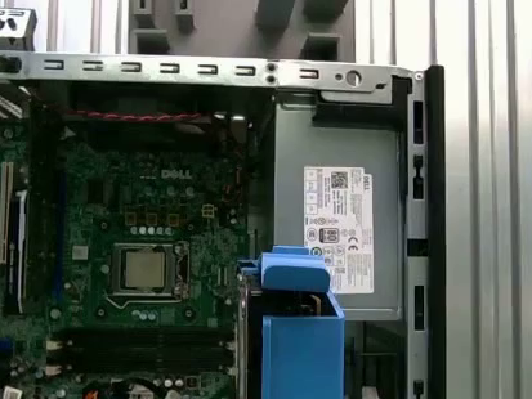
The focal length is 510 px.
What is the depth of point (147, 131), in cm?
33.8
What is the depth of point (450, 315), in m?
0.476
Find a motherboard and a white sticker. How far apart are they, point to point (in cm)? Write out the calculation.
Motherboard: pixel (104, 236), depth ≈ 43.9 cm
White sticker: pixel (336, 192), depth ≈ 31.3 cm
Difference in the image plane ≈ 18.1 cm
Depth difference = 43.9 − 31.3 = 12.6 cm
Straight-line distance = √(difference in the image plane² + depth difference²) = √(18.1² + 12.6²) = 22.1 cm
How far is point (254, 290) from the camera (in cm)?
12.5
